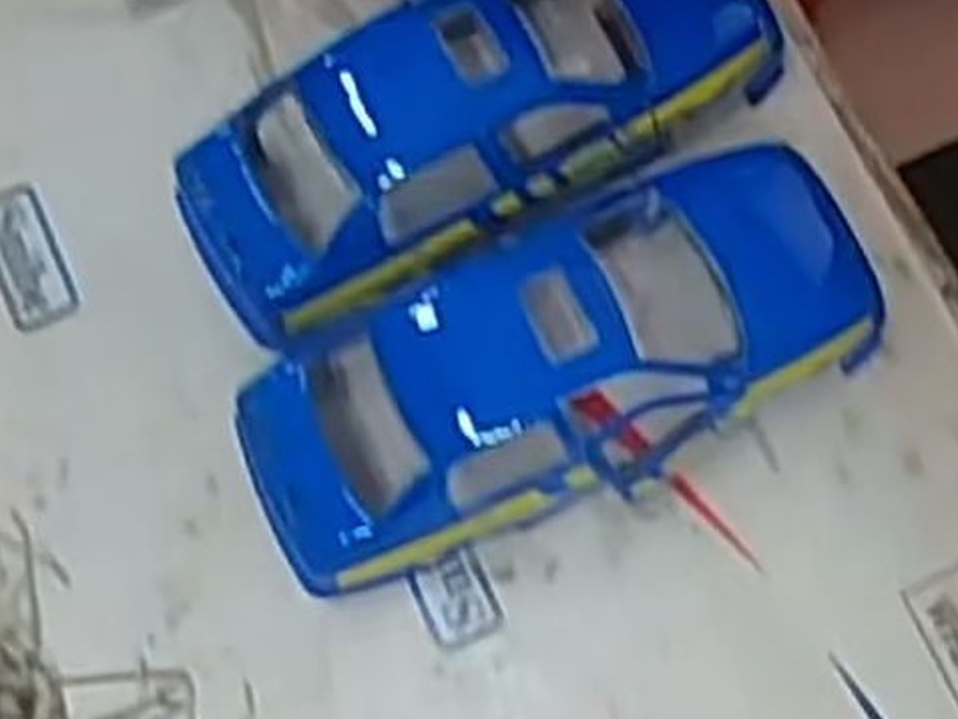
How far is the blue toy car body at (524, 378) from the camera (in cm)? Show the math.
Edge pixels: (263, 516), (849, 224)
Actual size ≈ 13.1 cm
Apparent size = √((849 - 263)² + (516 - 224)²) = 655 px
Focal length ≈ 1590 px
Distance from the camera = focal length × actual size / apparent size = 1590 × 13.1 / 655 = 31.8 cm
